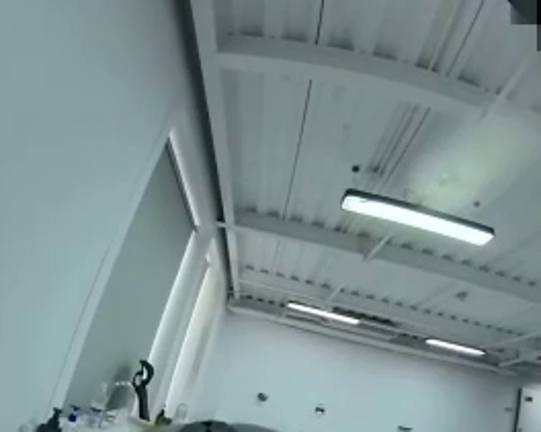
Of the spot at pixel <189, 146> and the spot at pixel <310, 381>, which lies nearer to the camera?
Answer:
spot at pixel <189, 146>
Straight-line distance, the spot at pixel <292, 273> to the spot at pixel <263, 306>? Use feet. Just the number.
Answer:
2.0
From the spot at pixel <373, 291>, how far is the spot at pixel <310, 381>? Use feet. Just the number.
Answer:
5.2
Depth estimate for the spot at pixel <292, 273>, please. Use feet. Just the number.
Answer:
14.1
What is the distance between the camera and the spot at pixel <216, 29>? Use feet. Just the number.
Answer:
5.1
